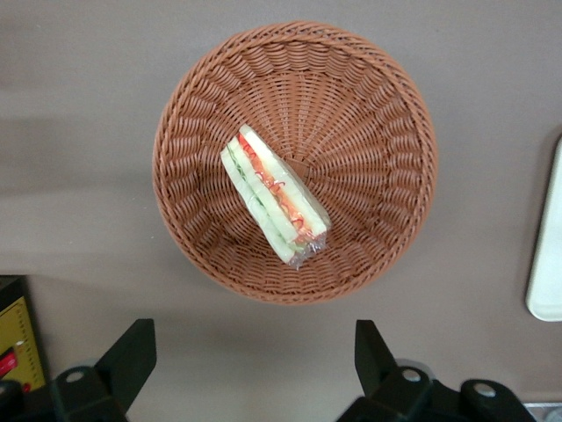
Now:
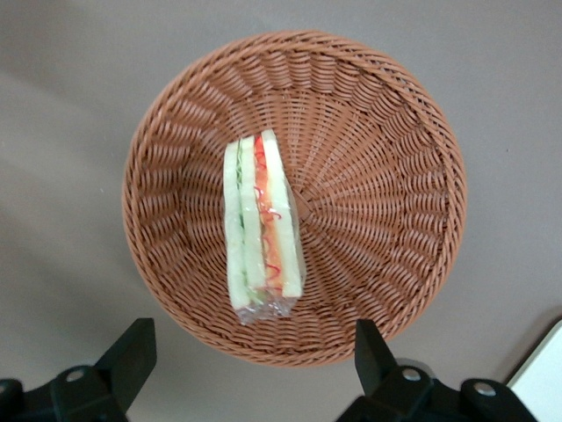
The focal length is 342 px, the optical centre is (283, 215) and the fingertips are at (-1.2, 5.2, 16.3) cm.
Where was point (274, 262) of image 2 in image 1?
[296, 216]
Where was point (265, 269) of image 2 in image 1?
[292, 224]
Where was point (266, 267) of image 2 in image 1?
[292, 223]
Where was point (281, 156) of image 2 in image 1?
[272, 132]
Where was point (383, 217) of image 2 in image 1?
[371, 164]
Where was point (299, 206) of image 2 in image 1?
[297, 167]
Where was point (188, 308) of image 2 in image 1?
[259, 286]
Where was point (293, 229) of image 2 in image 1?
[298, 186]
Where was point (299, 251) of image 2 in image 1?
[311, 200]
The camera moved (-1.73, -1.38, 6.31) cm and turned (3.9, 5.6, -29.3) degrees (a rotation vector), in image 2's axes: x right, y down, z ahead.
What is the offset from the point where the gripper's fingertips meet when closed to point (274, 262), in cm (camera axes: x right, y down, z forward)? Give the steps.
In image 1: (296, 216)
Lens distortion: small
Without the rotation = (296, 216) rotated by (-3.9, -5.6, 29.3) degrees = (256, 236)
Disparity in y = 236 - 262 = -26 px
Pixels from centre = 236 - 215 = 21 px
Depth = (focal length * move down - pixels from centre * move ahead) / disparity = (342 * (-1.38) - 21 * 6.31) / (-26) = (-471.96 - 132.51) / (-26) = -604.47 / (-26) = 23.2 cm
Right of the camera = (x - centre x) * depth / focal length = (274 - 283) * 23.2 / 342 = -0.6 cm
Down from the camera = (y - centre y) * depth / focal length = (262 - 215) * 23.2 / 342 = 3.2 cm
Offset = (right, down, depth) - fingertips = (-0.6, 3.2, 23.2) - (-1.2, 5.2, 16.3) = (0.6, -2.0, 6.9) cm
Is that point where the fingertips would close? no
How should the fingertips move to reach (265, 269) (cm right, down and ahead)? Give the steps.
In image 1: (292, 224)
Lens distortion: small
Without the rotation = (292, 224) rotated by (-3.9, -5.6, 29.3) degrees = (248, 241)
Disparity in y = 241 - 269 = -28 px
Pixels from centre = 241 - 215 = 26 px
Depth = (focal length * move down - pixels from centre * move ahead) / disparity = (342 * (-1.38) - 26 * 6.31) / (-28) = (-471.96 - 164.06) / (-28) = -636.02 / (-28) = 22.7 cm
Right of the camera = (x - centre x) * depth / focal length = (265 - 283) * 22.7 / 342 = -1.2 cm
Down from the camera = (y - centre y) * depth / focal length = (269 - 215) * 22.7 / 342 = 3.6 cm
Offset = (right, down, depth) - fingertips = (-1.2, 3.6, 22.7) - (-1.2, 5.2, 16.3) = (0.0, -1.6, 6.4) cm
Is that point where the fingertips would close? no
